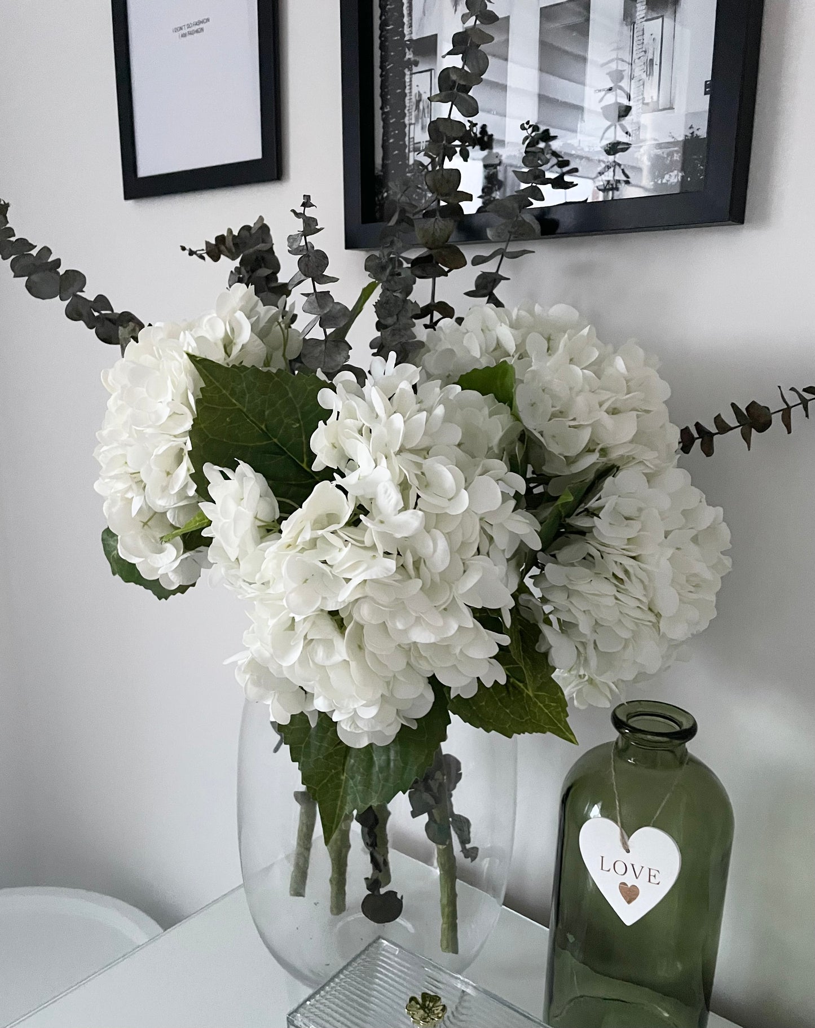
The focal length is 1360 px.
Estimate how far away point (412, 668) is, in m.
0.729
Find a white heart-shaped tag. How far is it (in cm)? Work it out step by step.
Position in the image: (629, 868)
Edge pixels: (583, 826), (665, 895)
Size in the image = √((665 - 583)² + (895 - 826)²) = 107 px
True size ≈ 6.8 cm
Distance = focal length · true size / size in the image = 1360 · 6.8 / 107 = 86.4 cm
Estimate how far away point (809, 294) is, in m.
0.862
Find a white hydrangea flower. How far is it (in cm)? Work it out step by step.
Position in the image: (388, 557)
Edge pixels: (339, 736), (453, 387)
Size in the image = √((453 - 339)² + (736 - 387)²) = 367 px
True size ≈ 19.2 cm
Distance = focal length · true size / size in the image = 1360 · 19.2 / 367 = 71.1 cm
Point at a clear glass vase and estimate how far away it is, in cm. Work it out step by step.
Position in the image: (412, 871)
Edge pixels: (242, 865), (511, 850)
Size in the image = √((511 - 242)² + (865 - 850)²) = 269 px
True size ≈ 18.9 cm
Distance = focal length · true size / size in the image = 1360 · 18.9 / 269 = 95.6 cm
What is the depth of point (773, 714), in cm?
92.0
